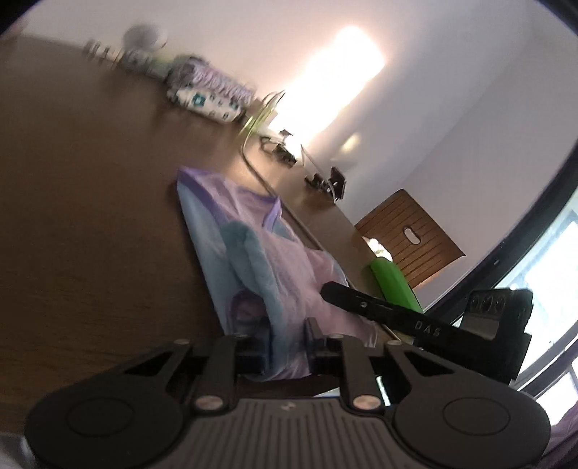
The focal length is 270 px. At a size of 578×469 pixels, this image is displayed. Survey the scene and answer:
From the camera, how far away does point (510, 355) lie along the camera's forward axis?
0.153 metres

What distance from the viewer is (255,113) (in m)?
0.670

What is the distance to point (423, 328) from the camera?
0.187 meters

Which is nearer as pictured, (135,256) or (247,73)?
(135,256)

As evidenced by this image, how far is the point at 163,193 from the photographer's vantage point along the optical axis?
218mm

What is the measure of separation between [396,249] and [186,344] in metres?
0.998

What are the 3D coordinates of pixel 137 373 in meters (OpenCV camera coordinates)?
(-0.050, 0.036, 0.071)

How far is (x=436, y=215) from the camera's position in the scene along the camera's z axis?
1.181 metres

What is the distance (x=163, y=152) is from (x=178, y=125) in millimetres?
131

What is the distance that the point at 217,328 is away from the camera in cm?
16.3

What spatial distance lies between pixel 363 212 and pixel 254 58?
96.0 cm

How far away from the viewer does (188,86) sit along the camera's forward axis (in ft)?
1.397

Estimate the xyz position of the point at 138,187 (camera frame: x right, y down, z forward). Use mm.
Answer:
(-131, -63, 198)

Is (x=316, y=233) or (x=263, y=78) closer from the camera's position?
(x=316, y=233)

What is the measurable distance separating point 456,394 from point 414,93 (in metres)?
1.230

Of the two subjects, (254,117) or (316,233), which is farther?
(254,117)

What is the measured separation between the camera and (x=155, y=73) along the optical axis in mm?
490

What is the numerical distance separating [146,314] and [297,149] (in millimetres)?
855

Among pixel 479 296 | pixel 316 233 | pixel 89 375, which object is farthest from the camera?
pixel 316 233

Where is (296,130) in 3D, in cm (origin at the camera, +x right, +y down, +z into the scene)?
(2.0, -47.0, 88.2)

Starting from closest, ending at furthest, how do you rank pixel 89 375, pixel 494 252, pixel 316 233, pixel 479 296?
pixel 89 375
pixel 479 296
pixel 316 233
pixel 494 252

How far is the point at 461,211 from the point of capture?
1094mm

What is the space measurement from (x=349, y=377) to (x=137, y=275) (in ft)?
0.446
